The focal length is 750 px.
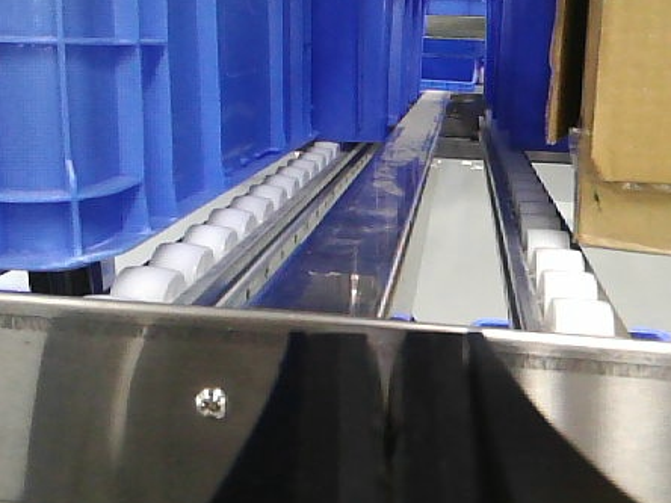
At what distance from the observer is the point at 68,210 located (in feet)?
0.906

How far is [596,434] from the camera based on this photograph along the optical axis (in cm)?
19.3

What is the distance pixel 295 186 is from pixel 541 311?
0.214 metres

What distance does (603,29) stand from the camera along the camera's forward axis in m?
0.320

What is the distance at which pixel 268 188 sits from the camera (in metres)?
0.465

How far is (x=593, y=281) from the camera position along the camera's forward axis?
35.4 centimetres

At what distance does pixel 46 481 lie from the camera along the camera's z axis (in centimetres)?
21.7

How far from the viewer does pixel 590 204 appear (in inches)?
13.73

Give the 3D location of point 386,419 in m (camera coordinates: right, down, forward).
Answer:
(0.006, 0.020, 0.092)

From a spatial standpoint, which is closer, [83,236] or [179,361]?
[179,361]

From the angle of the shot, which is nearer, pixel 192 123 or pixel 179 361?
pixel 179 361

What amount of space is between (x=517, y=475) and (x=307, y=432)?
24 mm

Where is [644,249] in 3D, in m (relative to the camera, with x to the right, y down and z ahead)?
(0.146, -0.001, 0.349)

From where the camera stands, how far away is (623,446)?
0.187m

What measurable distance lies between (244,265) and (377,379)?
0.266m

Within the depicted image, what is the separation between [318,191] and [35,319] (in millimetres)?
319
